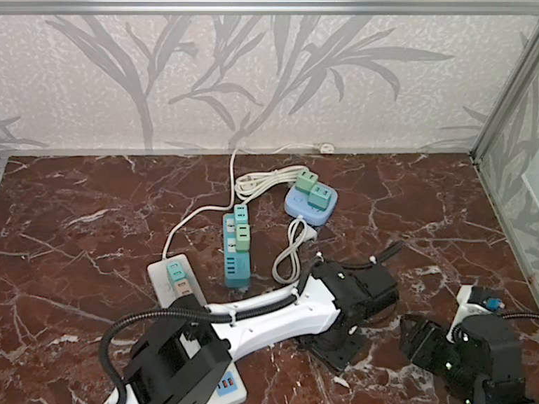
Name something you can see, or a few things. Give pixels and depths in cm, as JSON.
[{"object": "teal green usb adapter", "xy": [319, 195], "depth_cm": 107.5}, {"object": "white bundled strip cable", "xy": [247, 184], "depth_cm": 115.4}]
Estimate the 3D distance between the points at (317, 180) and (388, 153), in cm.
26.1
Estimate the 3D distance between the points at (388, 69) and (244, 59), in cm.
31.6
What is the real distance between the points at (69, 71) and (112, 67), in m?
0.10
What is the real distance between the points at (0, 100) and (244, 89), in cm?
55.2
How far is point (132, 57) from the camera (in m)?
1.09
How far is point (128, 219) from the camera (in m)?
1.13
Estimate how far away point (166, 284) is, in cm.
98.8
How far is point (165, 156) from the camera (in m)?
1.25
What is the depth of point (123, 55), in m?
1.09
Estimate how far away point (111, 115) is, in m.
1.21
